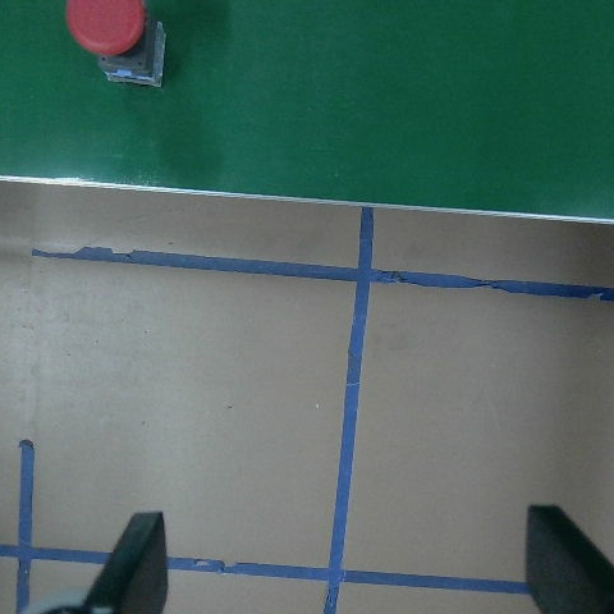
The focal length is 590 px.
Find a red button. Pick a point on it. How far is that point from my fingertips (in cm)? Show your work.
Where the fingertips would meet: pixel (341, 521), depth: about 16.0 cm
Red button: pixel (106, 26), depth: about 30.0 cm
Ahead = object depth - fingertip depth = 30.0 - 16.0 = 14.0 cm
Right of the fingertips: about -10.8 cm
Down from the fingertips: about -20.0 cm
Distance = sqrt(ahead^2 + right^2 + down^2) = sqrt(14.0^2 + (-10.8)^2 + (-20.0)^2) = 26.7 cm
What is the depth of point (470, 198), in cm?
37.1
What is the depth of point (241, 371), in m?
0.456
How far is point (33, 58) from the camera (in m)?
0.362
